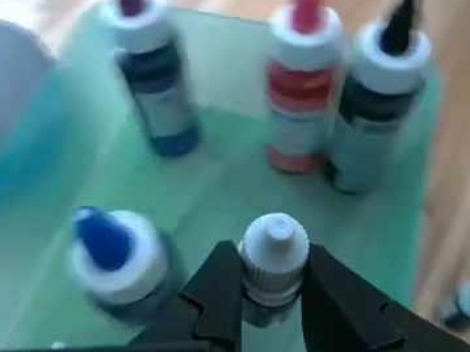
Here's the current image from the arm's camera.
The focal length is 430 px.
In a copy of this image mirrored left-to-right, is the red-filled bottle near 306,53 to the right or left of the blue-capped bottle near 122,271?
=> Left
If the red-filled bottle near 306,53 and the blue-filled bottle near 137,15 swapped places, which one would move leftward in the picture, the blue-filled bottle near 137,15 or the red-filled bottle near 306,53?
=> The red-filled bottle
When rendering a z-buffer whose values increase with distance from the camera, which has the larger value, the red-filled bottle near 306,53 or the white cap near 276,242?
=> The red-filled bottle
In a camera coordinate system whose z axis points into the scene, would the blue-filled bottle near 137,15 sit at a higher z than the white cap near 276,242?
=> Yes
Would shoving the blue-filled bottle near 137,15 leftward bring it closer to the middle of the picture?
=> No
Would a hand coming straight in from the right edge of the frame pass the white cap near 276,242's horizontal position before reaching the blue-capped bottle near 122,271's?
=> Yes
